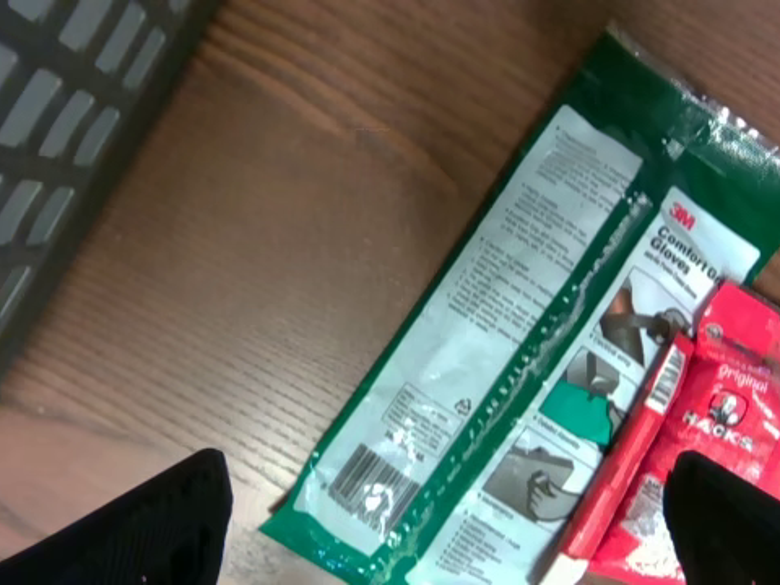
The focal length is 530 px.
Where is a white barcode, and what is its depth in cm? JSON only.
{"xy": [372, 489], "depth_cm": 25.8}
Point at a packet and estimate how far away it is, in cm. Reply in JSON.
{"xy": [647, 203], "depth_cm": 26.2}
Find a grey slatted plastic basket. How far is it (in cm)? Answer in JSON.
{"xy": [47, 72], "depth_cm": 16.0}
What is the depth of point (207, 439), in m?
0.27
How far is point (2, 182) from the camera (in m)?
0.17
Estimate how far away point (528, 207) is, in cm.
26.0
